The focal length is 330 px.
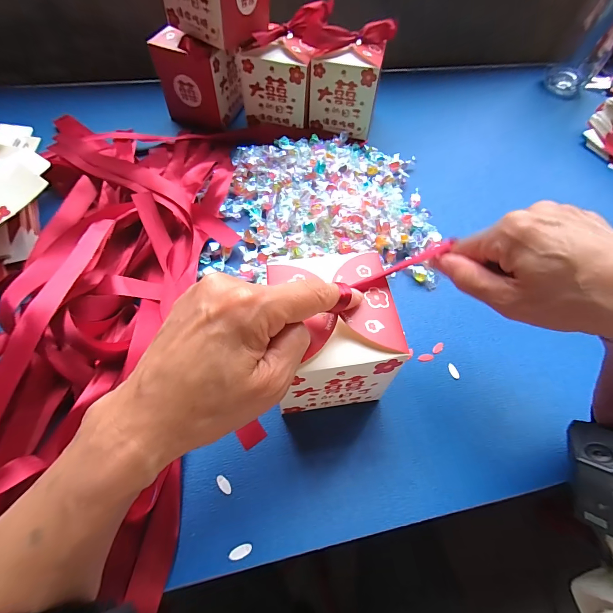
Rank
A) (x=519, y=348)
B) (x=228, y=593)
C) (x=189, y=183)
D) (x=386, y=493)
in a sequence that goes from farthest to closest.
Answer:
(x=228, y=593)
(x=189, y=183)
(x=519, y=348)
(x=386, y=493)

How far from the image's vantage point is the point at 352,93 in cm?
40.0

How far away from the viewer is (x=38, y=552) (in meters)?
0.132

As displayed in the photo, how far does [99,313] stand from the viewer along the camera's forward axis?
0.868ft

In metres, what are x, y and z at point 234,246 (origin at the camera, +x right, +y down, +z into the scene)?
(-0.071, -0.060, 0.327)

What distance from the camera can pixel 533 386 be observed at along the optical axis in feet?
0.890

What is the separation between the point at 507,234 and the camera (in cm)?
18.5

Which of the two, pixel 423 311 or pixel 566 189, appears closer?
pixel 423 311

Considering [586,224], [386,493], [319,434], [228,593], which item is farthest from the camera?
[228,593]

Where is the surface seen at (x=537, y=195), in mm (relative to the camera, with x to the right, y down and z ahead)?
(291, -140, 416)

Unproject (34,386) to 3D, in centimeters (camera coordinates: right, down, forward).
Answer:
(-18.5, 5.4, 22.4)

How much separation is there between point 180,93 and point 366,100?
23.3cm

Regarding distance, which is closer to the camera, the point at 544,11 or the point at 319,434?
the point at 319,434

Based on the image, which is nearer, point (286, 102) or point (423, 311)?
point (423, 311)

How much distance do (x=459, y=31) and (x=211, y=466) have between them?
75.3 cm

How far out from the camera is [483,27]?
558 mm

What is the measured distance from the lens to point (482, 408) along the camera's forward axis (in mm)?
263

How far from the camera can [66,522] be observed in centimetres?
13.3

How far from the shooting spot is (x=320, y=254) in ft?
0.997

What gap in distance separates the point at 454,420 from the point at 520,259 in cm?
13.9

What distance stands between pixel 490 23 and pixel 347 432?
0.703m

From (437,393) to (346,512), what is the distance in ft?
0.379

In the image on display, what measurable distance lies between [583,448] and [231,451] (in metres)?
0.212
